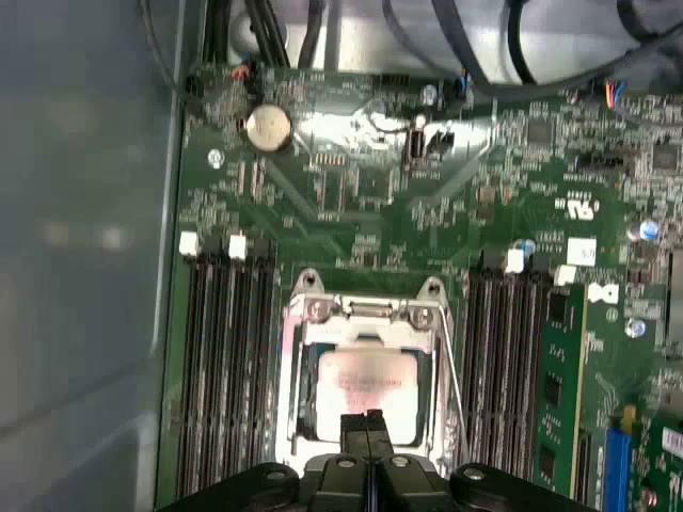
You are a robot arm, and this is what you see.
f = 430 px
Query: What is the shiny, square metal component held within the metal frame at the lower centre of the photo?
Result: It is a computer processor seated in its socket.
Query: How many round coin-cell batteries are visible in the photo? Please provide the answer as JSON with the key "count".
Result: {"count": 1}
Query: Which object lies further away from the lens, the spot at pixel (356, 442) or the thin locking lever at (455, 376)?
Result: the thin locking lever at (455, 376)
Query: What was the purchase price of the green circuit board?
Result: The purchase price of the circuit board cannot be determined from the photo.
